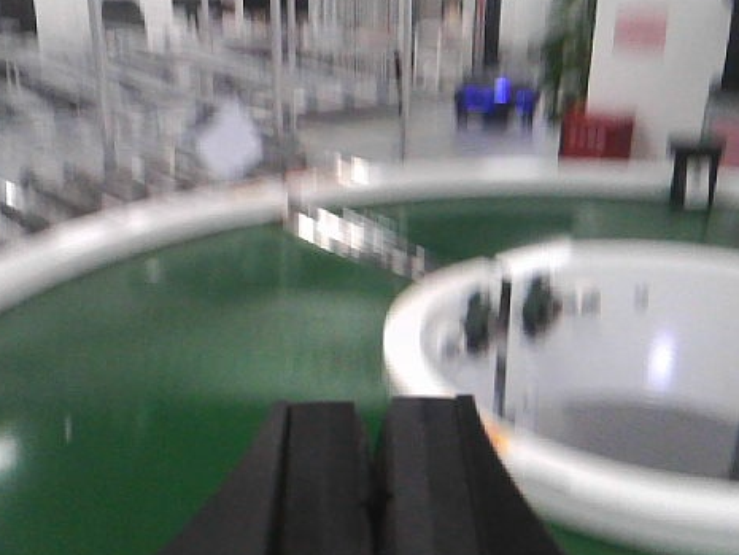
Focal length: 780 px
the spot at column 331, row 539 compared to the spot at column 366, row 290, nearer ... the spot at column 331, row 539
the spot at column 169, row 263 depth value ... 111.7 centimeters
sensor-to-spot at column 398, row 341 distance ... 81.1 centimeters
